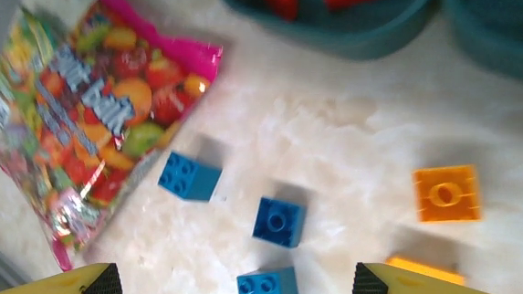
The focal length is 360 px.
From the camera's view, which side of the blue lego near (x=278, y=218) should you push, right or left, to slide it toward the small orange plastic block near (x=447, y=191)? Left.
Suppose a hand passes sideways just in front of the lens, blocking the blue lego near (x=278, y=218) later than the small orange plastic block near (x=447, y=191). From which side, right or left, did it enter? Right.
